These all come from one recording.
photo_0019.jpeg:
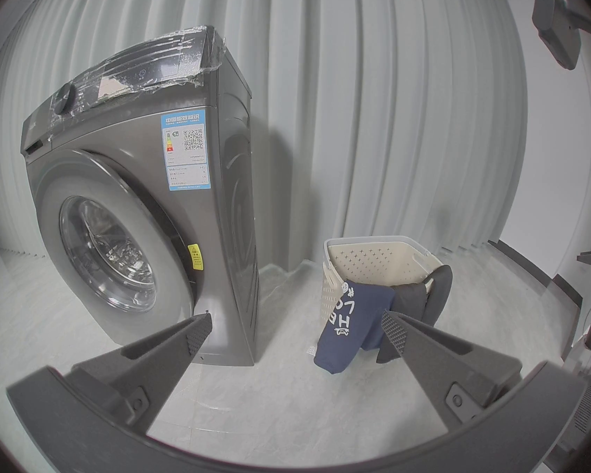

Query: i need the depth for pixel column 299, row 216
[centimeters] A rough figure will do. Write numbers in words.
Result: Eighty-seven centimetres
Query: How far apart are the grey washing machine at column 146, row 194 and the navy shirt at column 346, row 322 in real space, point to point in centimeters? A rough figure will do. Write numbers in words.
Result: Fifty centimetres
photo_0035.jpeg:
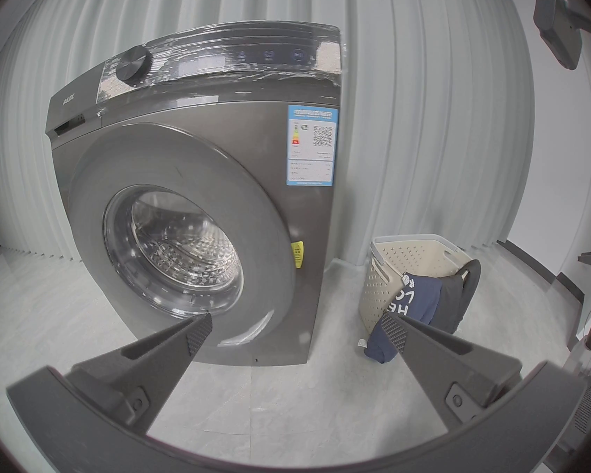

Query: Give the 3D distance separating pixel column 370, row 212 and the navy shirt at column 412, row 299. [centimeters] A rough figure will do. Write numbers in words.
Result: Fifty-four centimetres
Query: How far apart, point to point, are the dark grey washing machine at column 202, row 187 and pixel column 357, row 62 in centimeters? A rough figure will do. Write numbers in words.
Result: Ninety-one centimetres
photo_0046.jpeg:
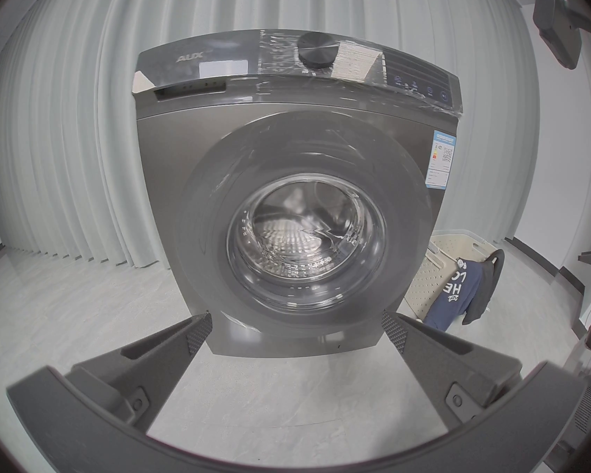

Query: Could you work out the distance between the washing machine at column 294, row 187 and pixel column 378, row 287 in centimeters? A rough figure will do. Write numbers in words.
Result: Twenty-seven centimetres
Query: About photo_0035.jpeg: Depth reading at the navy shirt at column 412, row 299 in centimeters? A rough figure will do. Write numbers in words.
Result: Forty-three centimetres
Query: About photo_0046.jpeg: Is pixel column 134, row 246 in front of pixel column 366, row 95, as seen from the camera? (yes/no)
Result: No
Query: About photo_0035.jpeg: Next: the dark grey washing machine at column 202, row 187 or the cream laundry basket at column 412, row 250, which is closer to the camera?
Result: The dark grey washing machine
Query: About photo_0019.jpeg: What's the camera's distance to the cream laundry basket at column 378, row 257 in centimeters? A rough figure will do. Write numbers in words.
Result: Sixty-nine centimetres
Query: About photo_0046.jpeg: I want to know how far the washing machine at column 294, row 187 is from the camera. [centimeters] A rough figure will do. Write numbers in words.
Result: Twenty-nine centimetres
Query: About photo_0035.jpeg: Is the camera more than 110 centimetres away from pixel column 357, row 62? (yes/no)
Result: No
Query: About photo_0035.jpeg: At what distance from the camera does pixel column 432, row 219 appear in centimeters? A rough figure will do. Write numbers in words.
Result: One hundred one centimetres
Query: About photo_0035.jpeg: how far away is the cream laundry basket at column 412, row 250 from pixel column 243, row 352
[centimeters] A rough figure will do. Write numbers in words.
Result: Seventy-four centimetres
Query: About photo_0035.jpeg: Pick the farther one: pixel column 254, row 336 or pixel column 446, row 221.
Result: Pixel column 446, row 221
